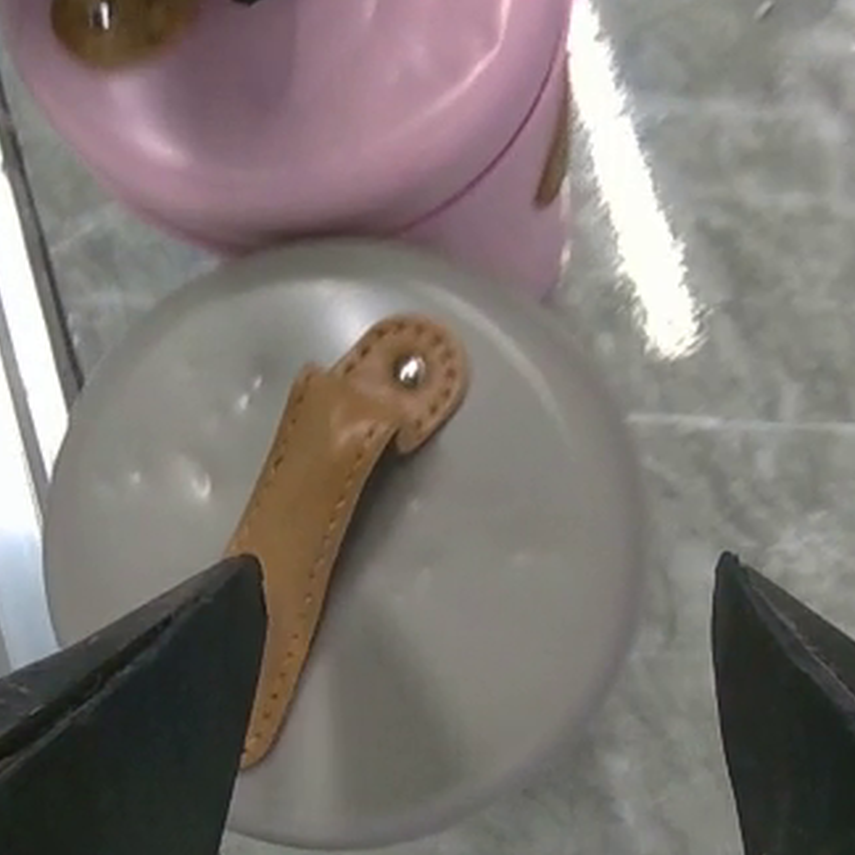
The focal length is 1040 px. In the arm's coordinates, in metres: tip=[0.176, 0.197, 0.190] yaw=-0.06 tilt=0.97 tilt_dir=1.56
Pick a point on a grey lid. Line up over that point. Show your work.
Grey lid: pixel (478, 621)
Where the gripper would land: (495, 581)
Error right in the picture ≈ -0.003 m
Error up in the picture ≈ -0.007 m
Picture right, in the arm's axes = (cos(yaw), sin(yaw)) = (cos(-0.06), sin(-0.06)) = (0.998, -0.060)
Picture up, in the arm's axes = (-sin(yaw), cos(yaw)) = (0.060, 0.998)
Move = error right · picture right + error up · picture up = -0.003 · (0.998, -0.060) + (-0.007) · (0.060, 0.998) = (-0.003, -0.007) m
Goal = tip + move = (0.176, 0.197) + (-0.003, -0.007) = (0.173, 0.190) m
Distance to move = √((-0.003)² + (-0.007)²) = 0.008 m
Lined up before the move (within 0.02 m)? 0.008 < 0.02, so yes
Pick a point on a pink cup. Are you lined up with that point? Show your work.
Pink cup: pixel (383, 98)
Where the gripper would land: (495, 581)
Error right in the picture ≈ -0.020 m
Error up in the picture ≈ 0.082 m
Picture right, in the arm's axes = (cos(yaw), sin(yaw)) = (cos(-0.06), sin(-0.06)) = (0.998, -0.060)
Picture up, in the arm's axes = (-sin(yaw), cos(yaw)) = (0.060, 0.998)
Move = error right · picture right + error up · picture up = -0.020 · (0.998, -0.060) + 0.082 · (0.060, 0.998) = (-0.015, 0.083) m
Goal = tip + move = (0.176, 0.197) + (-0.015, 0.083) = (0.161, 0.280) m
Distance to move = √((-0.015)² + 0.083²) = 0.084 m
Lined up (within 0.02 m)? 0.084 ≥ 0.02, so no
